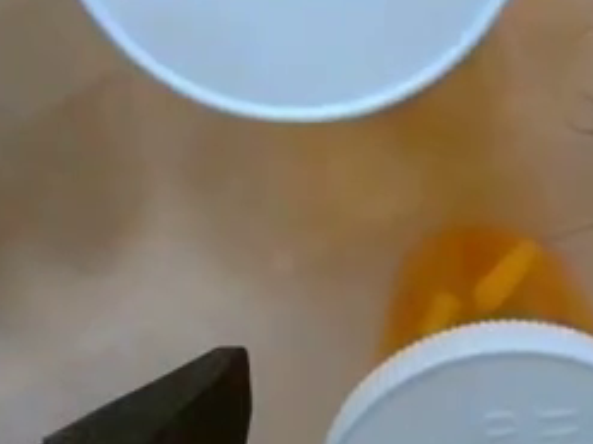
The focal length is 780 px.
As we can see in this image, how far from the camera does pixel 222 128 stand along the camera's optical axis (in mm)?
141

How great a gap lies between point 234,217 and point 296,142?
0.02 m

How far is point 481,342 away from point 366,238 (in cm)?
6.5

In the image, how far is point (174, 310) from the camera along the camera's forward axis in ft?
0.49

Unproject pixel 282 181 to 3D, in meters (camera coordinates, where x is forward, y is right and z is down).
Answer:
(0.141, -0.002, -0.007)

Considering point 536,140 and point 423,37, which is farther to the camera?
point 536,140

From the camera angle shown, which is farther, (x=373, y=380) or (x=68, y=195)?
(x=68, y=195)

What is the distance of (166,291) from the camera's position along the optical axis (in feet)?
0.49

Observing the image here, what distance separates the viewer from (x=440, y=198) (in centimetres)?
13.7

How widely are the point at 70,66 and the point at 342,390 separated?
0.08m

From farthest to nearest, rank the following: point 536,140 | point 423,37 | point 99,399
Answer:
point 99,399 → point 536,140 → point 423,37

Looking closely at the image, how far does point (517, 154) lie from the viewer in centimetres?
13.2

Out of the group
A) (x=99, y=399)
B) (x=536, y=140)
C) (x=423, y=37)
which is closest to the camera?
(x=423, y=37)

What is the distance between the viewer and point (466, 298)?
13.1 centimetres

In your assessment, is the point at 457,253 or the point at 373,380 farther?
the point at 457,253

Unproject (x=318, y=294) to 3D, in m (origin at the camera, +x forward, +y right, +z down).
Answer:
(0.145, 0.004, 0.013)

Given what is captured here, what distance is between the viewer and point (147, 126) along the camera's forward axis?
14.3cm

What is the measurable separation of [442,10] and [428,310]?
7.5 centimetres

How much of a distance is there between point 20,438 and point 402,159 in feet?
0.31

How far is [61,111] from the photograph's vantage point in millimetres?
146

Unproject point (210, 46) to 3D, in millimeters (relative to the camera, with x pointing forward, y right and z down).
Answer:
(72, -7, -16)

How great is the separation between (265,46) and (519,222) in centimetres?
7.8

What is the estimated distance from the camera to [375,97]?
7.1 centimetres
